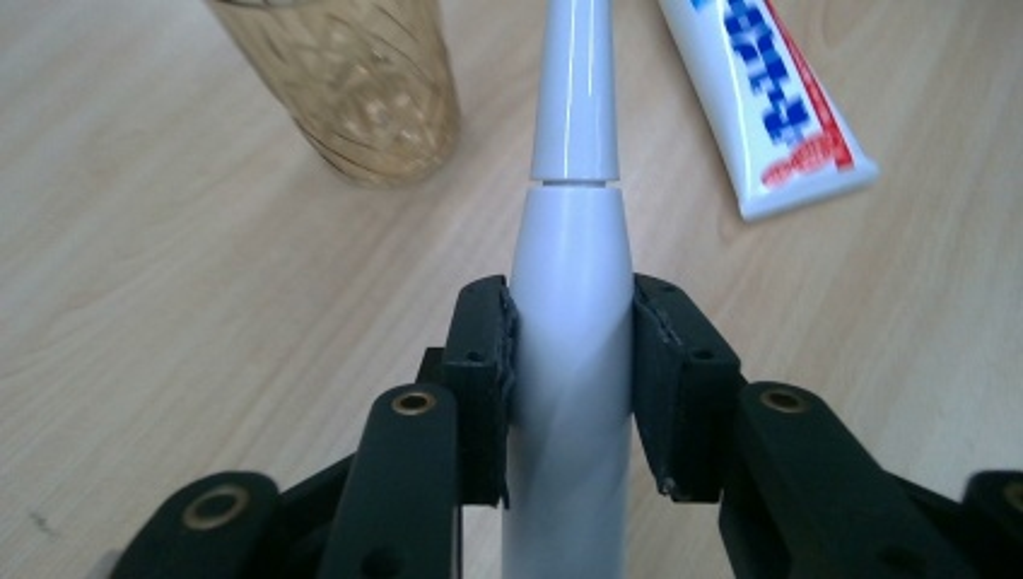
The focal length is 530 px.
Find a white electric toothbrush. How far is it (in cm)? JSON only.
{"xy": [573, 261], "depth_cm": 9.1}
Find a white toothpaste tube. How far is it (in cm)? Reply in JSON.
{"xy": [797, 162], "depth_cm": 21.3}
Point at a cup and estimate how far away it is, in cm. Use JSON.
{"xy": [346, 56], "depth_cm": 17.8}
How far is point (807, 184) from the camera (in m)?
0.213
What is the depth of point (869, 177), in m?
0.220
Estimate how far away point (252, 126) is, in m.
0.265
